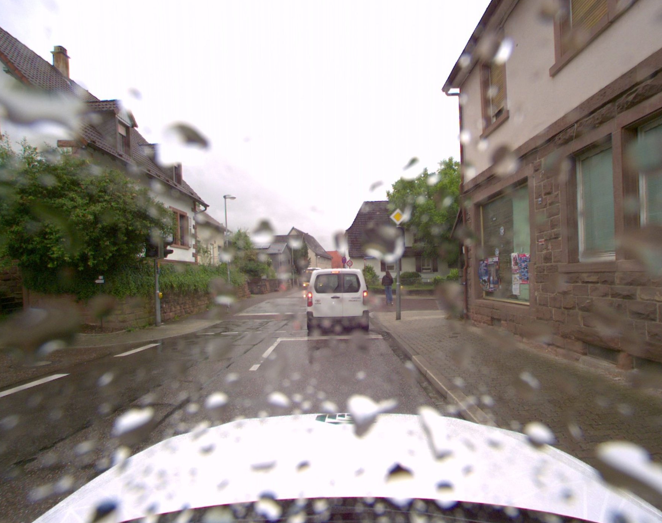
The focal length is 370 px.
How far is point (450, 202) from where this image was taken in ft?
93.3

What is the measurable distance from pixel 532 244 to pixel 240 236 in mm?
40802

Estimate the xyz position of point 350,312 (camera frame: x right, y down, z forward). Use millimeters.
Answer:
(557, 1399, 10035)

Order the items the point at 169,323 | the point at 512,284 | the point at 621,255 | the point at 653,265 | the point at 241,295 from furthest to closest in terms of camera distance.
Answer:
the point at 241,295
the point at 169,323
the point at 512,284
the point at 621,255
the point at 653,265

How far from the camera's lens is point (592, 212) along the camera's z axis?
540 centimetres

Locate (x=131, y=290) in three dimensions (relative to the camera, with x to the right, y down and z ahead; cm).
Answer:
(-622, 92, 1160)

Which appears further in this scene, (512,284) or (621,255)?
(512,284)

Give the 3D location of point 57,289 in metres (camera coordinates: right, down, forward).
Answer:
(-8.21, 0.85, 11.23)

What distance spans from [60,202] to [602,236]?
39.6ft

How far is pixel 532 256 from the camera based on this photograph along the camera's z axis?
6588 mm

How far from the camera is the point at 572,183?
5.64m

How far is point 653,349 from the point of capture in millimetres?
3951

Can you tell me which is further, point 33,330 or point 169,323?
point 169,323

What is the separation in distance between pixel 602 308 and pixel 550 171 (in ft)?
7.93

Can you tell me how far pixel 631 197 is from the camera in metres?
4.52

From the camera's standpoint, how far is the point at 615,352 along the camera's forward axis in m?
4.64

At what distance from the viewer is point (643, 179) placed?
4.45 metres

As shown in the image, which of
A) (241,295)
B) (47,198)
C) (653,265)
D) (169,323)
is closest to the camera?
(653,265)

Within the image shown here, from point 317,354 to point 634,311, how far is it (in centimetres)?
709

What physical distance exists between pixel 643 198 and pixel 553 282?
1.79 metres

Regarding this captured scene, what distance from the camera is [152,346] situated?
12.8m

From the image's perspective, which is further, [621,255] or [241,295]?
[241,295]

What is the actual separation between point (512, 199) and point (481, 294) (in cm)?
264
